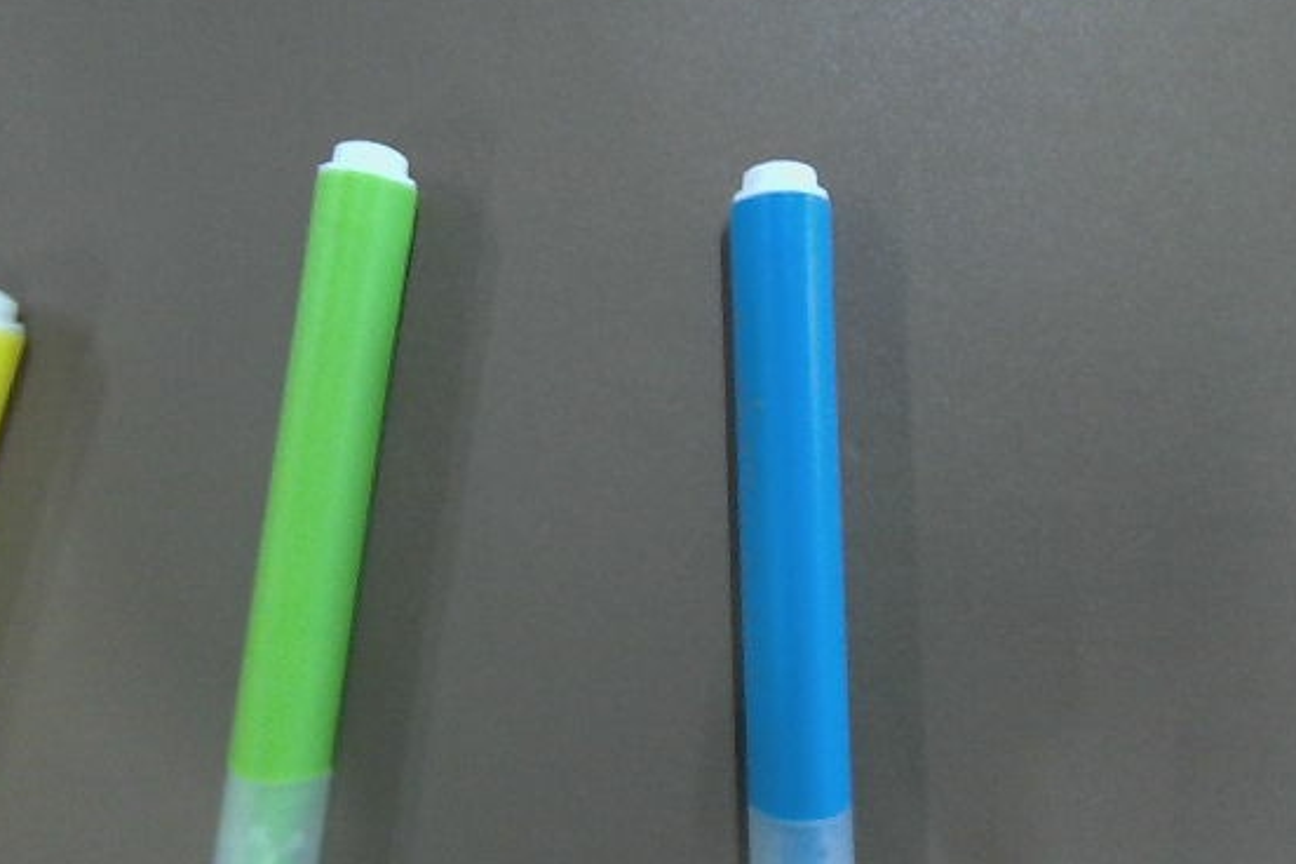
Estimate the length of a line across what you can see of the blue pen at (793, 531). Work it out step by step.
Actual size ≈ 1.6 cm
Endpoints: (738, 534), (842, 530)
Size in the image = sqrt((842 - 738)^2 + (534 - 530)^2) = 104 px
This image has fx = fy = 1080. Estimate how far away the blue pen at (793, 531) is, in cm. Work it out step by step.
Distance from the camera = focal length * actual size / size in the image = 1080 * 1.6 / 104 = 16.6 cm
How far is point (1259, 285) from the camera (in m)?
0.17
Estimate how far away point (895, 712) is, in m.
0.17
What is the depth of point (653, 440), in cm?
17.6
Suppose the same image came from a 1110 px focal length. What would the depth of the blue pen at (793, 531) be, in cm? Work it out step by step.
Distance from the camera = focal length * actual size / size in the image = 1110 * 1.6 / 104 = 17.1 cm
